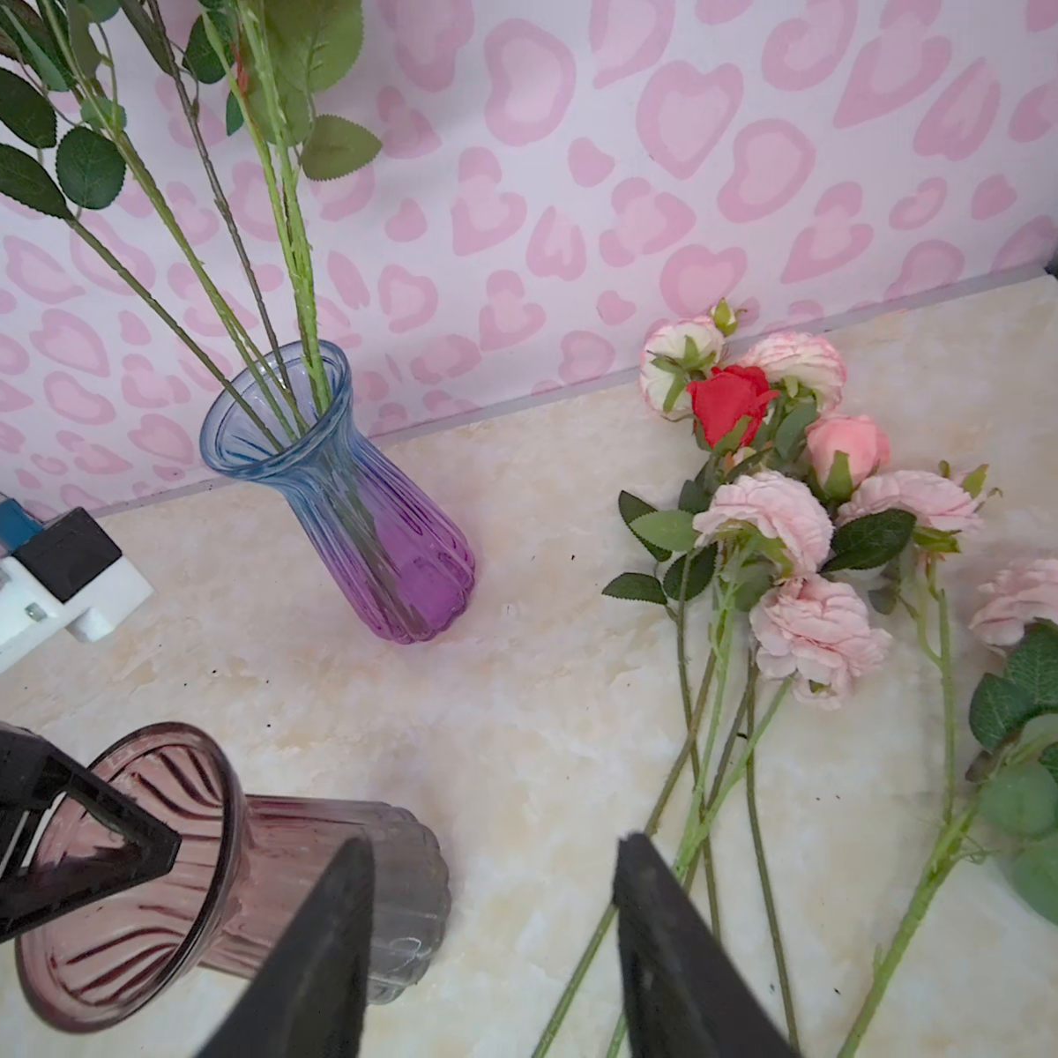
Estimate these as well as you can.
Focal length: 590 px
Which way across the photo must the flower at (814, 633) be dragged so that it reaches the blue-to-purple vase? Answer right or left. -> left
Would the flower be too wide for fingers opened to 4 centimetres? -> Yes.
